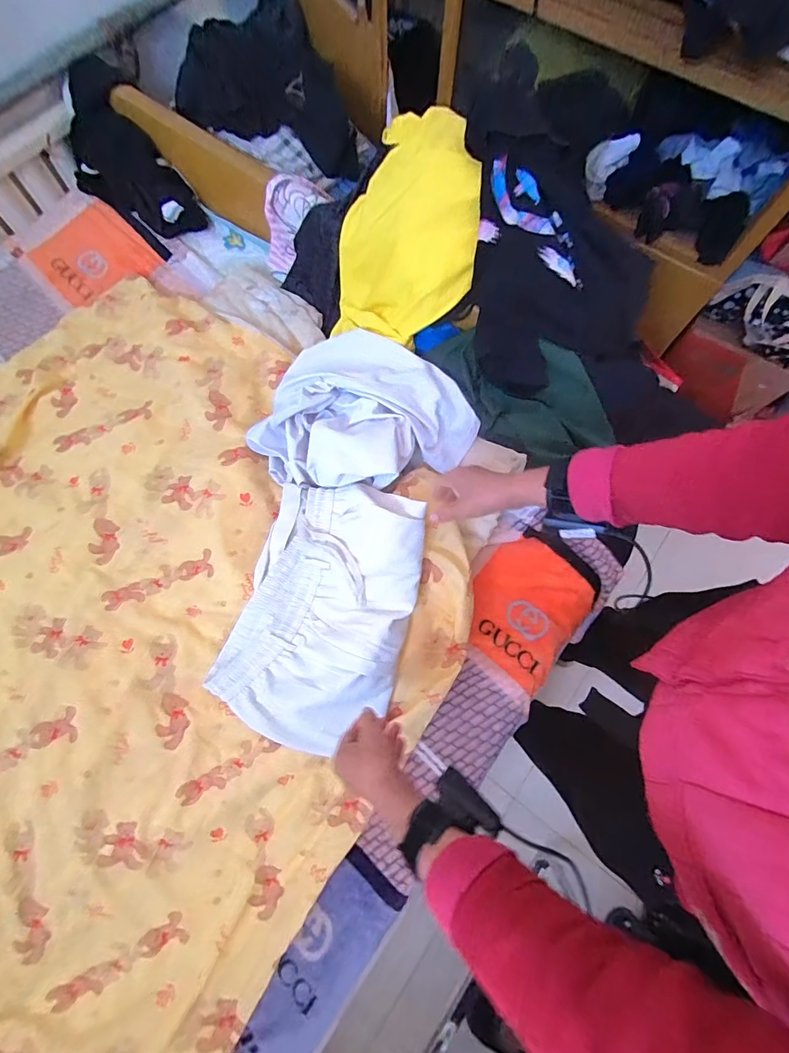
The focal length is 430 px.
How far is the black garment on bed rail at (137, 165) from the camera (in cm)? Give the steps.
Opposite edges: (73, 62), (177, 238)
Real size ≈ 44.6 cm
Size in the image = √((177 − 73)² + (238 − 62)²) = 204 px
Distance from the camera = focal length × real size / size in the image = 430 × 44.6 / 204 = 94.0 cm
